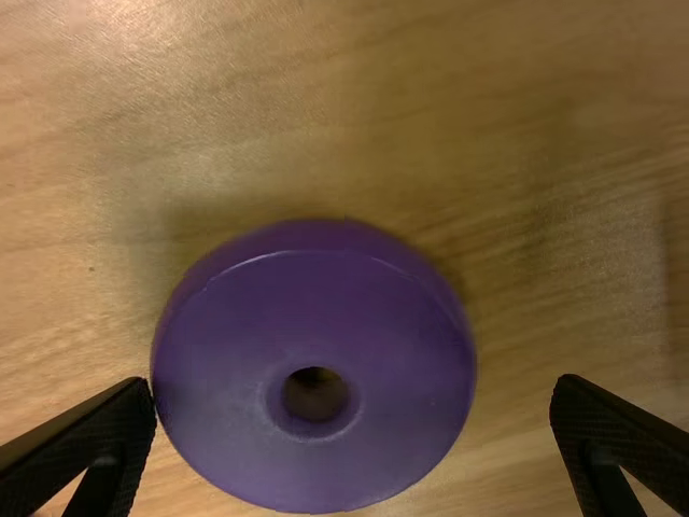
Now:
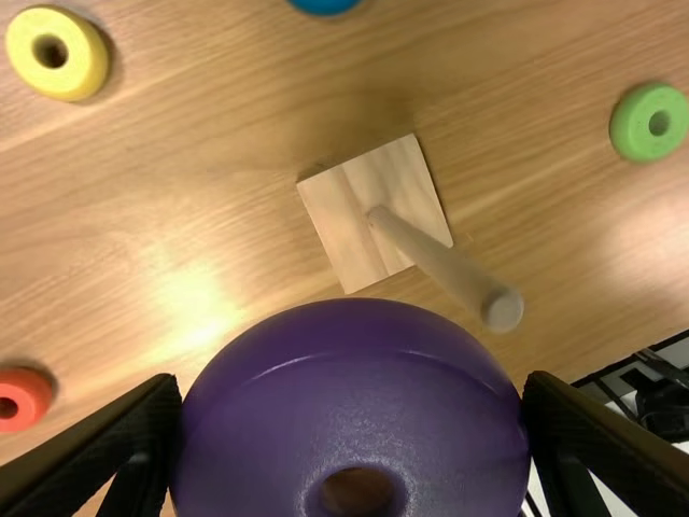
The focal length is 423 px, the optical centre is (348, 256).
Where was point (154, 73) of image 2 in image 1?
out of view
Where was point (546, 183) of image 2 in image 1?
out of view
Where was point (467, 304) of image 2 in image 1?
moved
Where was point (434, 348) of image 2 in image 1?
on the gripper
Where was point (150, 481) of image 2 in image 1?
on the gripper
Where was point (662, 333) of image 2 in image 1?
out of view
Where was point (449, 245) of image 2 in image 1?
out of view
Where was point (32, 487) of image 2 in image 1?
on the gripper
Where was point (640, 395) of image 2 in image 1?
out of view
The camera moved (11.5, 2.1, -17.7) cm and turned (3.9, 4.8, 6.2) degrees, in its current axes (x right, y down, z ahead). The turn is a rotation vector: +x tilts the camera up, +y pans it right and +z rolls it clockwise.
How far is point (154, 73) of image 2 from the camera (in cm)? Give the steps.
Same point in image 1: out of view, so can't triangulate
Depth ≈ 25.5 cm
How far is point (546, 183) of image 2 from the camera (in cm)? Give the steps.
Same point in image 1: out of view, so can't triangulate
Depth ≈ 31.5 cm
